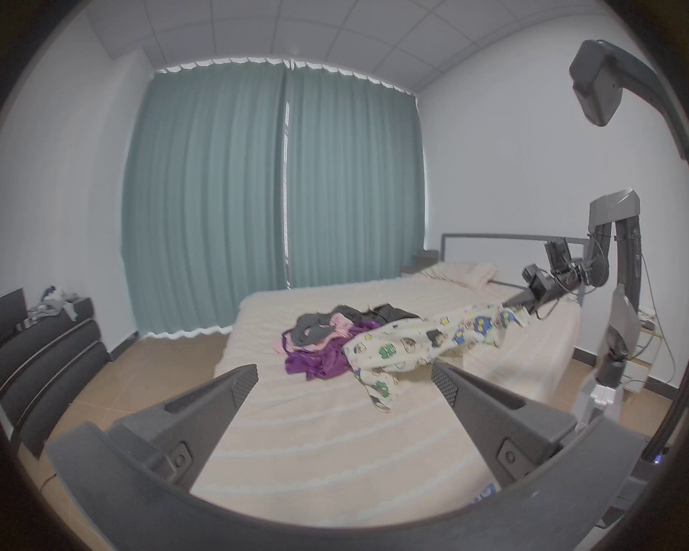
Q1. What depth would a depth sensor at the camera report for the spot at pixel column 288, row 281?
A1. 170cm

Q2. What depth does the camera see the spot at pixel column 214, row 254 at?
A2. 145cm

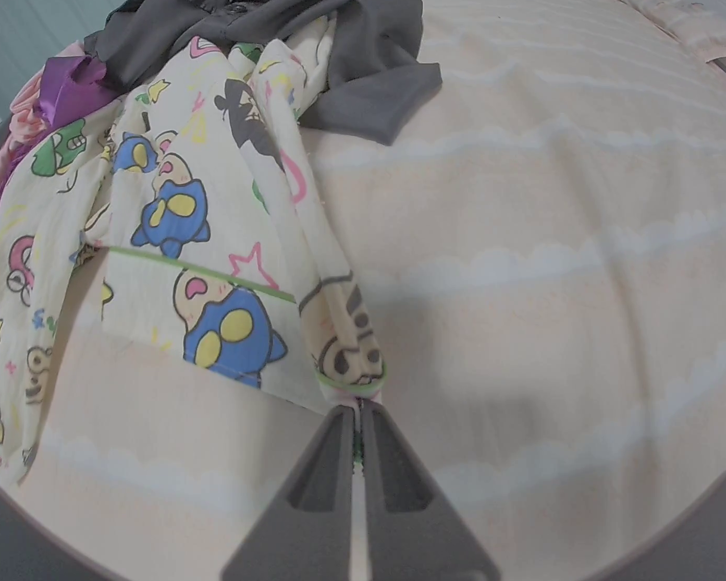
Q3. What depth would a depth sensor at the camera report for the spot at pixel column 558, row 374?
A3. 8cm

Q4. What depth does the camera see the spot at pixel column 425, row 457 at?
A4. 8cm

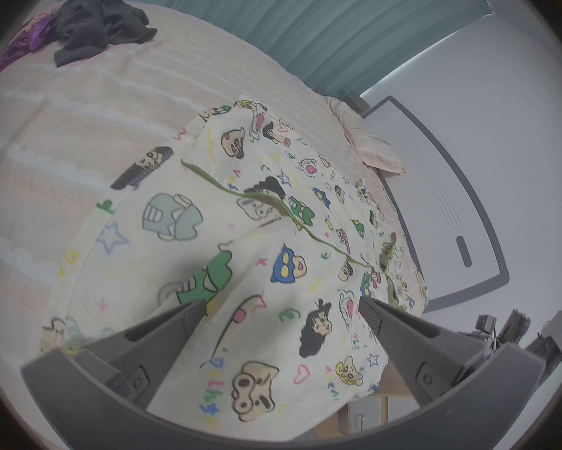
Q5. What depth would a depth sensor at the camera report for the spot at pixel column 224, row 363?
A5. 9cm

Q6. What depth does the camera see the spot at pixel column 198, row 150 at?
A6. 15cm

